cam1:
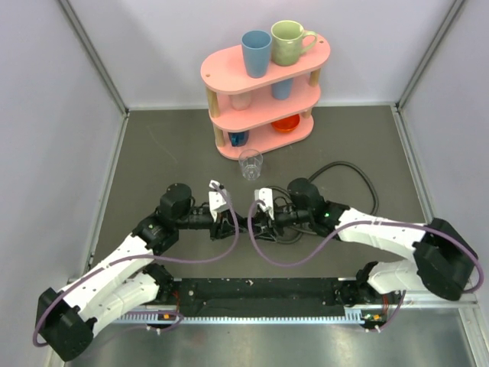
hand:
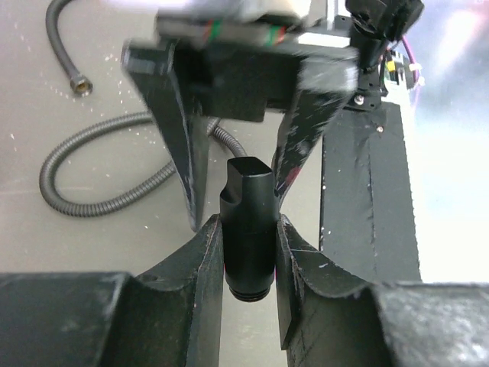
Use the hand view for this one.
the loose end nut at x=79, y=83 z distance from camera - 0.370 m
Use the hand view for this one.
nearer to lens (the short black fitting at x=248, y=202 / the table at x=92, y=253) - The short black fitting
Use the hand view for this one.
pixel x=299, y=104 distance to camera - 0.130 m
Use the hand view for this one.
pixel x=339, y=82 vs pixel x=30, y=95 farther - Pixel x=30, y=95
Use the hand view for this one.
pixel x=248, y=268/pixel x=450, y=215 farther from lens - Pixel x=450, y=215
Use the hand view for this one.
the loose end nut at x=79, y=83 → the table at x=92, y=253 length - 0.214 m
